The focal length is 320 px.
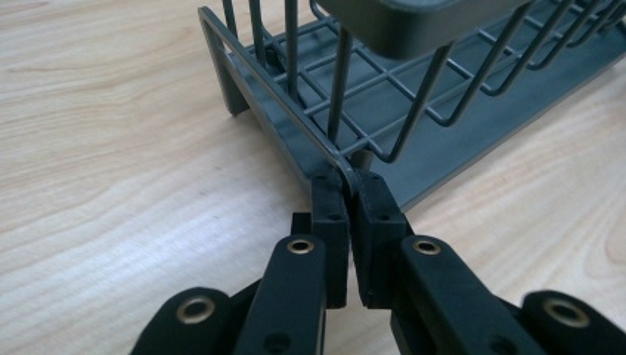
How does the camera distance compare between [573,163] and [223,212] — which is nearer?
[223,212]

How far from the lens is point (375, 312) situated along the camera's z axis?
127 millimetres

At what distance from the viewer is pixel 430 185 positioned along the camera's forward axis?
0.131 meters

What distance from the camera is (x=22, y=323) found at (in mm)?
115

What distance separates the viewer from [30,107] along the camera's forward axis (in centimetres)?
16.0

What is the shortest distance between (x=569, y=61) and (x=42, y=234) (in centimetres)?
28.4

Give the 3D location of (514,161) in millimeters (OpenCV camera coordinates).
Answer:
(104, -8, 165)

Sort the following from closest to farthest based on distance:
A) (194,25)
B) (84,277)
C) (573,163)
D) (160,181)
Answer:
(84,277)
(160,181)
(573,163)
(194,25)

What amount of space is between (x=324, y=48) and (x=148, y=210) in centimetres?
11.5

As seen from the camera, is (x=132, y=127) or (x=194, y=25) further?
(x=194, y=25)

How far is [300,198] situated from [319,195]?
61 millimetres

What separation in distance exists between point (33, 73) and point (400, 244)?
20.9cm

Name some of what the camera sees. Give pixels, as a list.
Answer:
- wire basket (412,95)

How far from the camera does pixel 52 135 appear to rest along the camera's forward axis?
153 mm

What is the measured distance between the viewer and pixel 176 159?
15.2cm

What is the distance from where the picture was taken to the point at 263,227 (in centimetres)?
14.0

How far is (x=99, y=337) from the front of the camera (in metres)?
0.115

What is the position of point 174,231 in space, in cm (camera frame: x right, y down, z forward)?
(-5.9, 2.3, 13.6)
